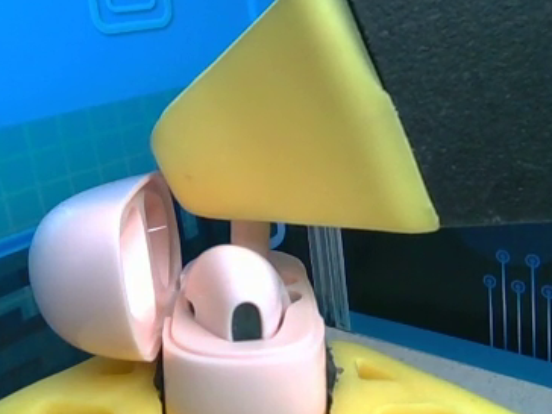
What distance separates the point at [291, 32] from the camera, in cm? 6.8 centimetres
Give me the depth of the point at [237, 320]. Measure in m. 0.080 metres
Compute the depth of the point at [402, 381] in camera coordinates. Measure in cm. 8.9 centimetres
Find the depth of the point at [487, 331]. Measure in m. 0.842 metres
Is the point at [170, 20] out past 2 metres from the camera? no
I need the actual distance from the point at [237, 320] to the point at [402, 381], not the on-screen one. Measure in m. 0.027 metres
